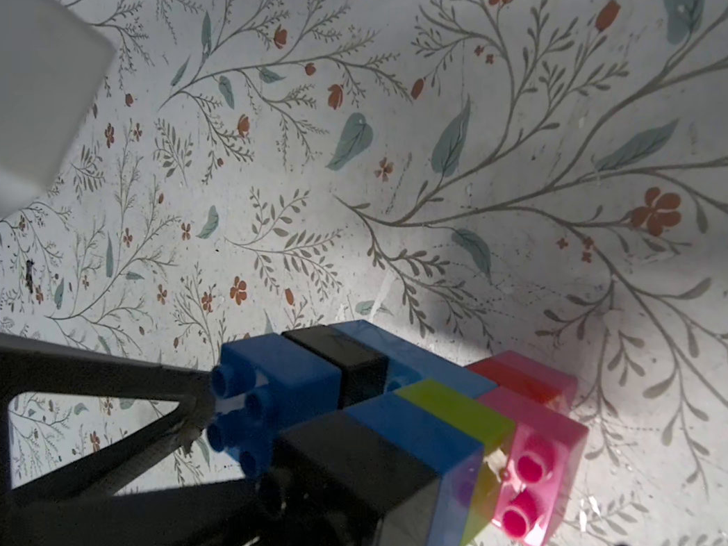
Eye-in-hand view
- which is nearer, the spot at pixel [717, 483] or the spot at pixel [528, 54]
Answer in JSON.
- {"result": "spot at pixel [717, 483]"}
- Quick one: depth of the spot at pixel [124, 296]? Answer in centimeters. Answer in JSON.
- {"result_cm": 41.4}
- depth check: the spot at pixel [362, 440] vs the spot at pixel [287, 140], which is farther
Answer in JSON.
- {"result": "spot at pixel [287, 140]"}
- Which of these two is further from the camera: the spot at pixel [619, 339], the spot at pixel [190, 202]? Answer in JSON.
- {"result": "spot at pixel [190, 202]"}
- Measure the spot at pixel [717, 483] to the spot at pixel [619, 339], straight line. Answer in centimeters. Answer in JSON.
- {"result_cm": 5.5}
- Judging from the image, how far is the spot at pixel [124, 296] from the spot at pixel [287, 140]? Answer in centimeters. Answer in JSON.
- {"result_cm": 21.5}
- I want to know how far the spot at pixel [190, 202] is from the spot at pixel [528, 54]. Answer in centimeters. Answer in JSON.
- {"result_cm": 24.6}
